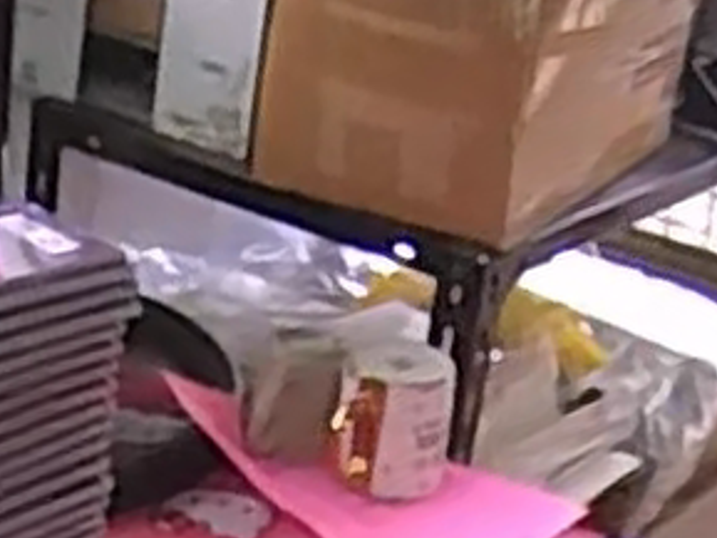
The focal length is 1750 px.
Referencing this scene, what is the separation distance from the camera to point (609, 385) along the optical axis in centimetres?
163.5

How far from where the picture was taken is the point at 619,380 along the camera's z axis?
1.651 m

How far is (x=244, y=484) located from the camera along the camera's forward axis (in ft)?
4.143

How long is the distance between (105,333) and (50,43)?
25.30 inches

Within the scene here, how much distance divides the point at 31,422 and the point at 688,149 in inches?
36.63

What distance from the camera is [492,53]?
1.233 meters

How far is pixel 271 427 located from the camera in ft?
4.192

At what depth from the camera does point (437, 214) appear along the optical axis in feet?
4.266

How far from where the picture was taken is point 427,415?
4.130ft

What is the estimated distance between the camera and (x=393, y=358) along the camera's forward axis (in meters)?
1.286

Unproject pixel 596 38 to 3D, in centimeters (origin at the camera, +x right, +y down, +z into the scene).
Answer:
(18.7, -18.1, 136.5)

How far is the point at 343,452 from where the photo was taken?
1249 mm

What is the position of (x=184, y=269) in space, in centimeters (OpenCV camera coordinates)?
(-18.1, 0.0, 184.1)

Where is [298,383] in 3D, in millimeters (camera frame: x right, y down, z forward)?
(-43, 84, 1286)
